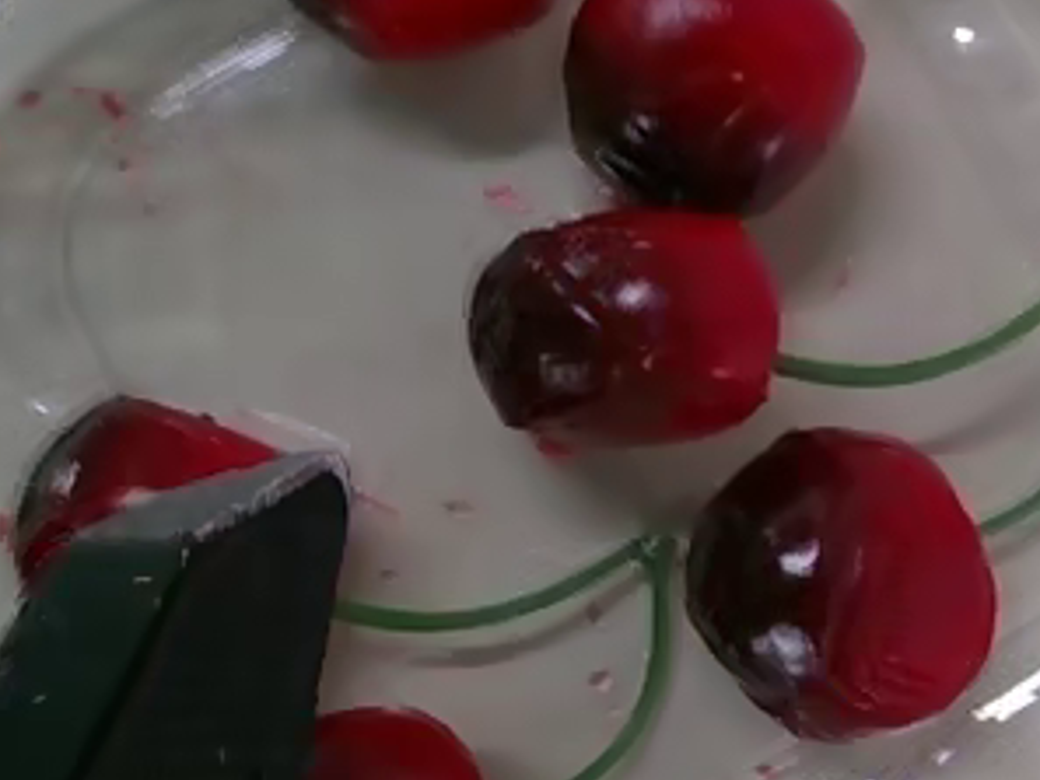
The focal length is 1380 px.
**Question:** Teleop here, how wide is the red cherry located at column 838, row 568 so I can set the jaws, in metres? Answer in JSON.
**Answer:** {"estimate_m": 0.029}

